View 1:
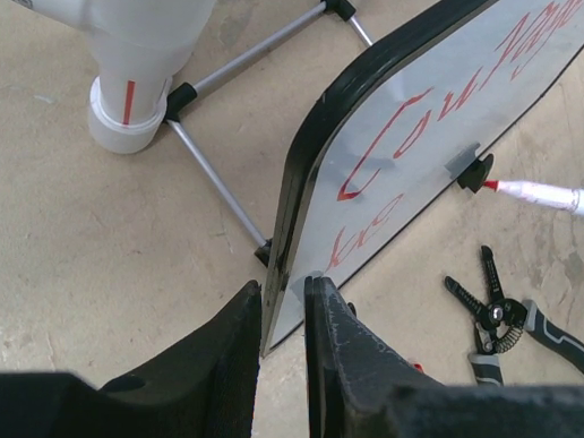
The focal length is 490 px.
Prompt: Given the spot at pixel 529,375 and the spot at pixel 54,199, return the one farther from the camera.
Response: The spot at pixel 529,375.

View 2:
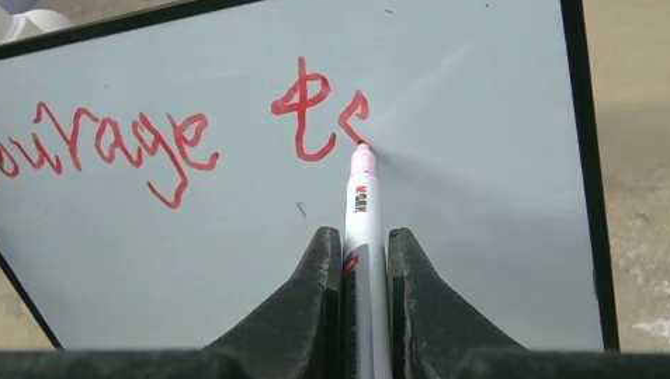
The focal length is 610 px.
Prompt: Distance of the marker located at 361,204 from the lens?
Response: Approximately 16.3 centimetres.

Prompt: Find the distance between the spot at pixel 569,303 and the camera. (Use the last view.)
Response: Approximately 21.5 centimetres.

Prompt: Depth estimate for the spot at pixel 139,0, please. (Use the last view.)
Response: Approximately 70.4 centimetres.

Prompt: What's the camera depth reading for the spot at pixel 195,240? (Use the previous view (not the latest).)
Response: Approximately 27.8 centimetres.

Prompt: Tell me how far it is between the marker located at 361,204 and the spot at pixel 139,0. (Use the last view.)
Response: Approximately 62.7 centimetres.

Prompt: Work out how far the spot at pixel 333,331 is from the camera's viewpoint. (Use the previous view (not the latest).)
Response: Approximately 10.4 centimetres.

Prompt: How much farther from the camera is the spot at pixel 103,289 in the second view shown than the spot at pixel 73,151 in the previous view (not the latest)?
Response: 4.8 centimetres.

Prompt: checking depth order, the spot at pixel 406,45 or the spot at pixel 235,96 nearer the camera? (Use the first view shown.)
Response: The spot at pixel 406,45.

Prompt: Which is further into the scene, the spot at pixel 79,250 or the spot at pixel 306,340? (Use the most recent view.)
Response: The spot at pixel 79,250.

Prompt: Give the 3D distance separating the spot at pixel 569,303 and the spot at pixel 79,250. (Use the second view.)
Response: Approximately 22.2 centimetres.

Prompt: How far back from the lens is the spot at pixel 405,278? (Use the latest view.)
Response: Approximately 11.2 centimetres.

